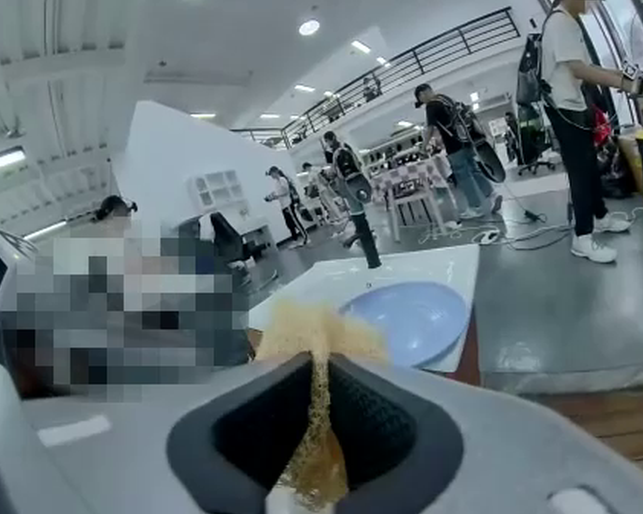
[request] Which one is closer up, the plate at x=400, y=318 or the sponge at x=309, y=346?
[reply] The sponge
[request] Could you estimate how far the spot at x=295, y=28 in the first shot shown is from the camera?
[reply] 332.0 cm
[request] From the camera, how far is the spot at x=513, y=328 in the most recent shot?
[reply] 79.1 cm
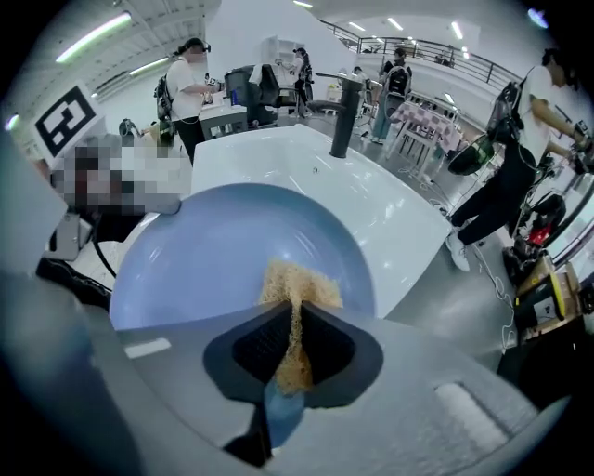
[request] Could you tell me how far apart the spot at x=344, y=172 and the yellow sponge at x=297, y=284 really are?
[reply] 26.7 cm
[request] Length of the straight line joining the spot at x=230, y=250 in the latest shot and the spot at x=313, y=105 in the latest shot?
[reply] 28.8 cm
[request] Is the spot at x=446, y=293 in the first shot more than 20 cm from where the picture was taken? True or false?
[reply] True
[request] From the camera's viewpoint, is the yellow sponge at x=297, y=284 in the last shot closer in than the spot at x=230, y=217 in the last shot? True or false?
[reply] True
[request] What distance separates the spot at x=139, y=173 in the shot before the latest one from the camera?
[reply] 248.9 cm
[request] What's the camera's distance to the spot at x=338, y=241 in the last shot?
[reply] 13.8 cm
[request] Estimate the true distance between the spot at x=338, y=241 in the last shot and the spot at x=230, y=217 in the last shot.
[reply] 13.4 cm
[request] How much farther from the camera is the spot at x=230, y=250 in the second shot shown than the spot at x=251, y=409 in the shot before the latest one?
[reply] 8.7 cm
